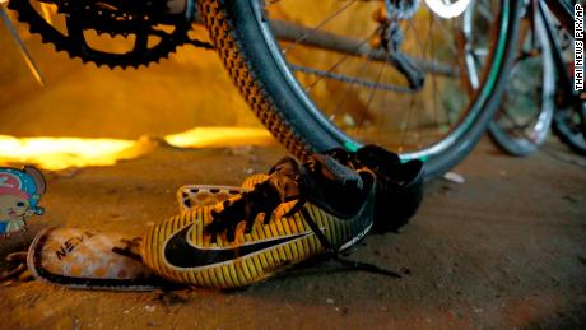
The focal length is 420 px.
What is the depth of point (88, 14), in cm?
44.6
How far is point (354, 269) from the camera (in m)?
0.451
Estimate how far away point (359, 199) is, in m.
0.428
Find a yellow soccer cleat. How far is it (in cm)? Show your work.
Pixel: (265, 227)
Endpoints: (148, 265), (375, 189)
Size in pixels = sqrt((375 - 148)^2 + (265 - 189)^2) = 239 px
Actual size ≈ 22.5 cm
Distance = focal length * actual size / size in pixels = 420 * 22.5 / 239 = 39.5 cm
